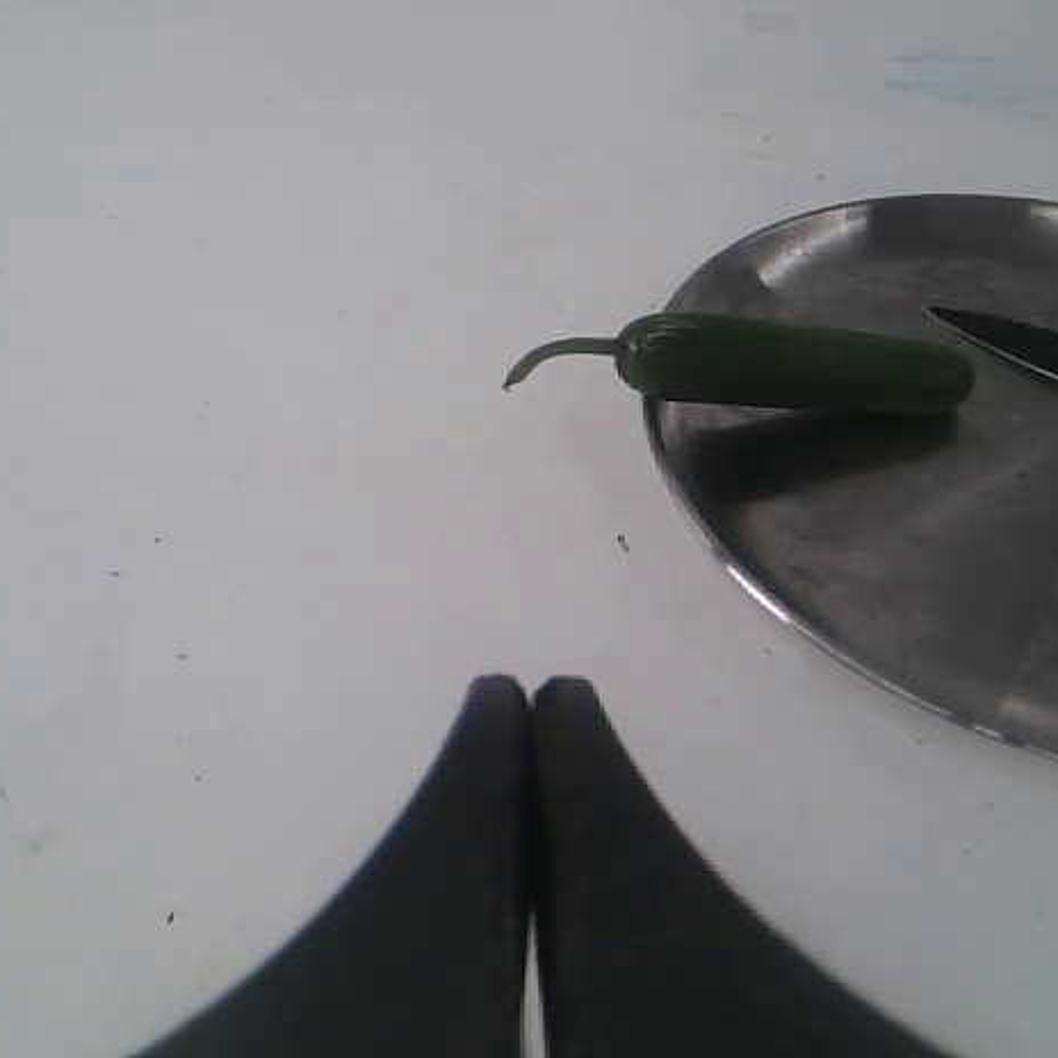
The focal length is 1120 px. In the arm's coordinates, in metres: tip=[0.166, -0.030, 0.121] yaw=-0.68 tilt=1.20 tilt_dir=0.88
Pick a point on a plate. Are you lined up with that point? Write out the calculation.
Plate: at (977, 582)
Going straight down, the gripper lands: below the picture
Error right in the picture ≈ 0.122 m
Error up in the picture ≈ 0.129 m
Picture right, in the arm's axes = (cos(yaw), sin(yaw)) = (cos(-0.68), sin(-0.68)) = (0.778, -0.629)
Picture up, in the arm's axes = (-sin(yaw), cos(yaw)) = (0.629, 0.778)
Move = error right · picture right + error up · picture up = 0.122 · (0.778, -0.629) + 0.129 · (0.629, 0.778) = (0.176, 0.024) m
Target = tip + move = (0.166, -0.030) + (0.176, 0.024) = (0.342, -0.006) m
Length of the move = √(0.176² + 0.024²) = 0.178 m
Lined up (within 0.02 m)? 0.178 ≥ 0.02, so no
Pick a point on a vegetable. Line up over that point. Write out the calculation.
Vegetable: at (794, 368)
Going straight down, the gripper lands: below the picture
Error right in the picture ≈ 0.081 m
Error up in the picture ≈ 0.190 m
Picture right, in the arm's axes = (cos(yaw), sin(yaw)) = (cos(-0.68), sin(-0.68)) = (0.778, -0.629)
Picture up, in the arm's axes = (-sin(yaw), cos(yaw)) = (0.629, 0.778)
Move = error right · picture right + error up · picture up = 0.081 · (0.778, -0.629) + 0.190 · (0.629, 0.778) = (0.183, 0.097) m
Target = tip + move = (0.166, -0.030) + (0.183, 0.097) = (0.349, 0.067) m
Length of the move = √(0.183² + 0.097²) = 0.207 m
Lined up to begin with (within 0.02 m)? 0.207 ≥ 0.02, so no
